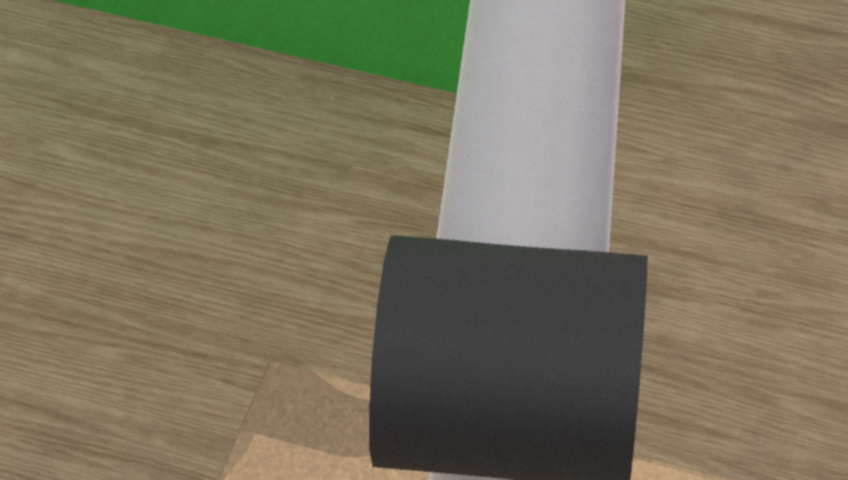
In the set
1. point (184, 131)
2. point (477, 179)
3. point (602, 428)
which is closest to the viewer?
point (602, 428)

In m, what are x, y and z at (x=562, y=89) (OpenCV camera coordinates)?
(0.056, -0.060, 0.881)

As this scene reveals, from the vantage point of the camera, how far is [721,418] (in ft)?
6.930

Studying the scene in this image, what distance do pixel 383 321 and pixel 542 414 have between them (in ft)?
0.215

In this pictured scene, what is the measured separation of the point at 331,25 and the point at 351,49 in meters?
0.037

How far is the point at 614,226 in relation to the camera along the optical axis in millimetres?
2258

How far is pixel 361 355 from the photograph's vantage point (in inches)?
85.16

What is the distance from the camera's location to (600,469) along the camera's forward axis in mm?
791

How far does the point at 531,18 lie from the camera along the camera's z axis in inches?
35.81

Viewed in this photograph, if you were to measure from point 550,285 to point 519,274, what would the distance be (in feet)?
0.040

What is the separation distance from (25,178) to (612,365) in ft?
5.289

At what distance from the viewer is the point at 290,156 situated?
7.618 ft

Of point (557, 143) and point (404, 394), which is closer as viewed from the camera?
point (404, 394)

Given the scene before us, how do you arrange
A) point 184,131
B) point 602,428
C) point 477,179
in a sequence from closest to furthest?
1. point 602,428
2. point 477,179
3. point 184,131

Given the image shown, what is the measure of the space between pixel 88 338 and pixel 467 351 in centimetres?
144.5

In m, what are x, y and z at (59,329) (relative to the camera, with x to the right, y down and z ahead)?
(-0.363, 0.089, 2.187)

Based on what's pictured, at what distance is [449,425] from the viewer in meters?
0.785

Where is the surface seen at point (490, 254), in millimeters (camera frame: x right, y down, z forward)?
(24, 5, 803)

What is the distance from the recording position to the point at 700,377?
214.2 cm

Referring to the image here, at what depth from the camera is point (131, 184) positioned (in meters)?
2.301

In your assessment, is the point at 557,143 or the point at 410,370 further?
the point at 557,143

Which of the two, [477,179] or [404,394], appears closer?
[404,394]

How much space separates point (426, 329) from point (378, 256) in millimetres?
1458
